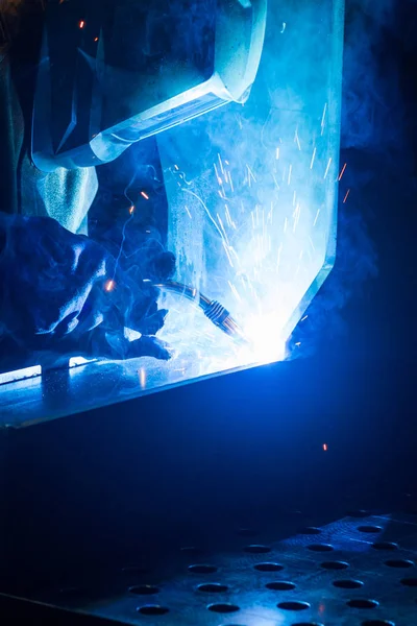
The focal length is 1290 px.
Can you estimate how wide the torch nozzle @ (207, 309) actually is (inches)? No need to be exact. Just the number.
1
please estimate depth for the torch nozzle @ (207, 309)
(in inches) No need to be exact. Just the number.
70
